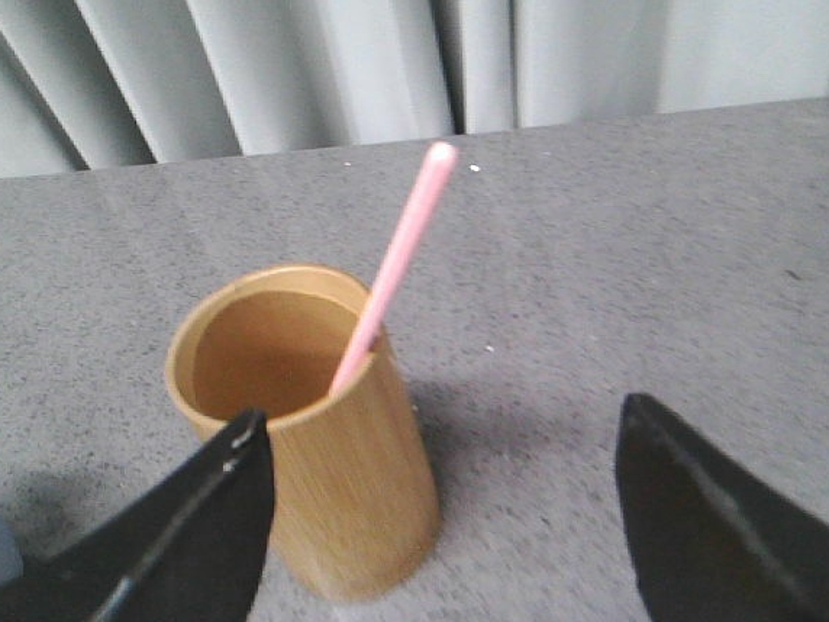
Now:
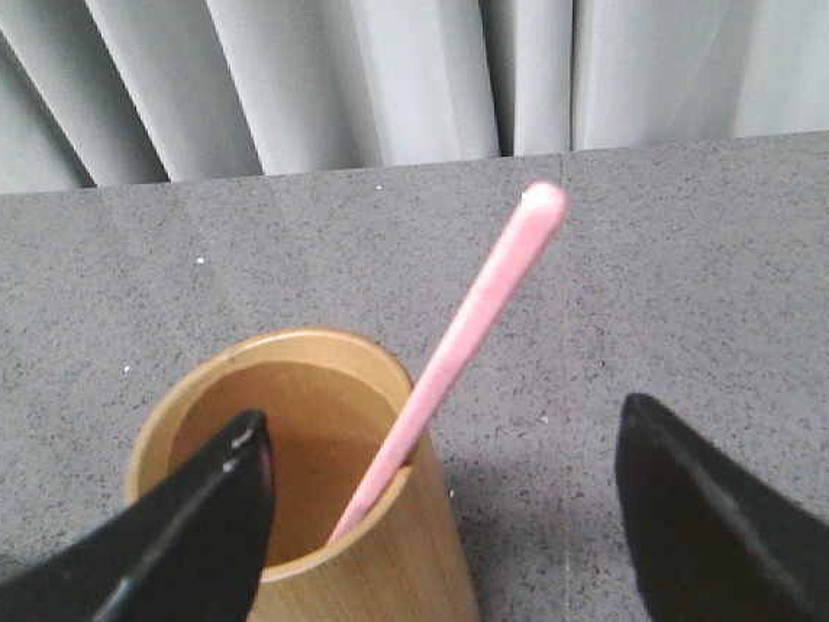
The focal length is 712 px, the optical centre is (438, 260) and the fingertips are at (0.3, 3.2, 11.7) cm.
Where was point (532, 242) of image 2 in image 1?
[443, 180]
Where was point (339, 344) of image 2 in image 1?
[320, 276]
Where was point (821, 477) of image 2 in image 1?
[703, 382]
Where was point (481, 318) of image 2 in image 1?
[412, 232]
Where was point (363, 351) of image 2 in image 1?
[339, 281]
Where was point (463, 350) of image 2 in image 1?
[406, 257]
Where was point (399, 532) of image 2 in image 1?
[368, 399]
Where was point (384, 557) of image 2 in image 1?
[360, 419]
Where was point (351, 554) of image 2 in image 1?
[335, 412]
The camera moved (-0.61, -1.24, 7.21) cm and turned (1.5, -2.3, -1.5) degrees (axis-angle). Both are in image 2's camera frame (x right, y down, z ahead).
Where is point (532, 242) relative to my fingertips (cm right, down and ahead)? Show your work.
Same point in image 1: (443, 180)
Lens distortion: small
Corrected for the turn = (443, 180) rotated by (-1.5, 2.3, 1.5) degrees = (473, 199)
Disparity in x = 473 − 532 = -59 px
Pixels from centre = 473 − 438 = 35 px
Depth = (focal length × move right − pixels from centre × move ahead) / disparity = (712 × (-0.61) − 35 × 7.21) / (-59) = (-434.32 − 252.35) / (-59) = -686.67 / (-59) = 11.6 cm
Right of the camera = (x − centre x) × depth / focal length = (532 − 438) × 11.6 / 712 = 1.5 cm
Down from the camera = (y − centre y) × depth / focal length = (242 − 260) × 11.6 / 712 = -0.3 cm
Offset = (right, down, depth) − fingertips = (1.5, -0.3, 11.6) − (0.3, 3.2, 11.7) = (1.2, -3.5, -0.1) cm
Between the fingers? no
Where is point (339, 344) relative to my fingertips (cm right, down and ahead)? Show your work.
Same point in image 1: (320, 276)
Lens distortion: small
Corrected for the turn = (320, 276) rotated by (-1.5, 2.3, 1.5) degrees = (348, 292)
Disparity in y = 292 − 344 = -52 px
Pixels from centre = 292 − 260 = 32 px
Depth = (focal length × move down − pixels from centre × move ahead) / disparity = (712 × (-1.24) − 32 × 7.21) / (-52) = (-882.88 − 230.72) / (-52) = -1113.6 / (-52) = 21.4 cm
Right of the camera = (x − centre x) × depth / focal length = (339 − 438) × 21.4 / 712 = -3.0 cm
Down from the camera = (y − centre y) × depth / focal length = (344 − 260) × 21.4 / 712 = 2.5 cm
Offset = (right, down, depth) − fingertips = (-3.0, 2.5, 21.4) − (0.3, 3.2, 11.7) = (-3.3, -0.7, 9.7) cm
Between the fingers? no
